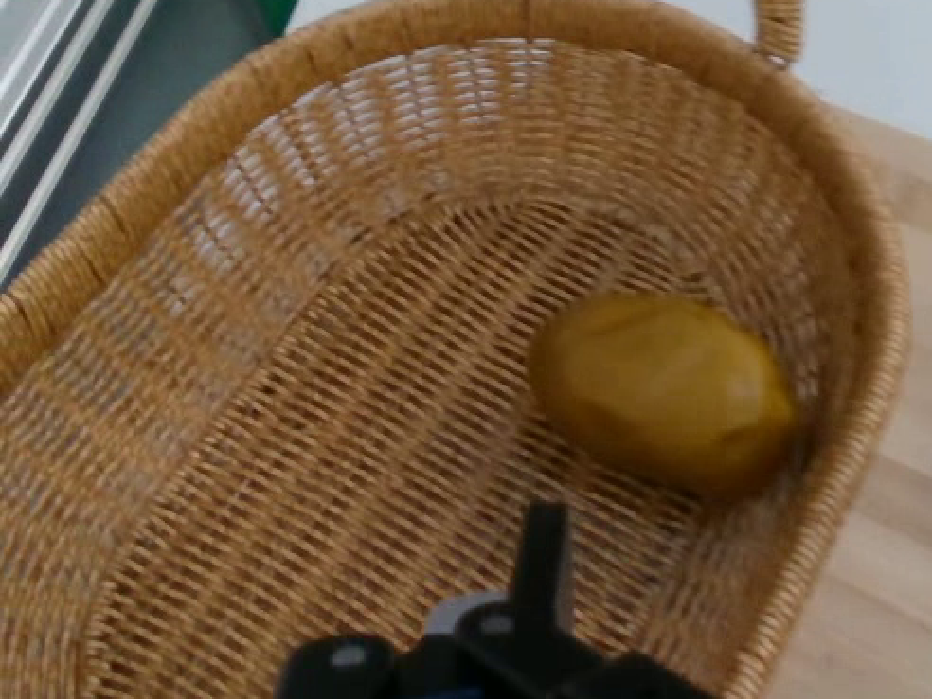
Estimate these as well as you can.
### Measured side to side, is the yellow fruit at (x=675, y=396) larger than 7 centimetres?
No

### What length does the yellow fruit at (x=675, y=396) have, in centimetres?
Approximately 8.5 centimetres.

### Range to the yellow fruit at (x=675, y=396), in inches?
13.5 inches.

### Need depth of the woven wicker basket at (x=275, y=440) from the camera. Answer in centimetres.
Maybe 41.0 centimetres.

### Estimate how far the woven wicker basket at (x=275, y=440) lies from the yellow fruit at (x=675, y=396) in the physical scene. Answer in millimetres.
I'd say 155 millimetres.

